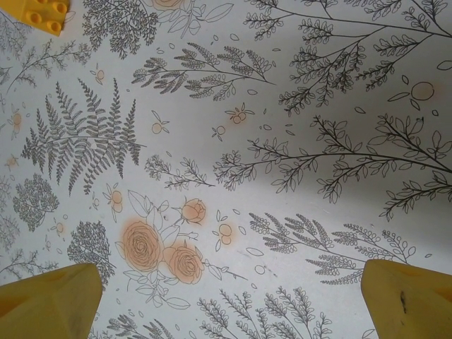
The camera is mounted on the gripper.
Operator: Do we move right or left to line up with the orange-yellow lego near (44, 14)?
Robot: Left.
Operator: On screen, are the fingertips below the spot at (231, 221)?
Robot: Yes.
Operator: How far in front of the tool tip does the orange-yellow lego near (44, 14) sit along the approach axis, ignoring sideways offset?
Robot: About 0.191 m.
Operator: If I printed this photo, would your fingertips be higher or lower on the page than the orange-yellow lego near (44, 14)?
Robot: Lower.
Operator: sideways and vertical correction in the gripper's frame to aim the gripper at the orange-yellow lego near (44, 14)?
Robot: Left by 0.152 m and up by 0.092 m.
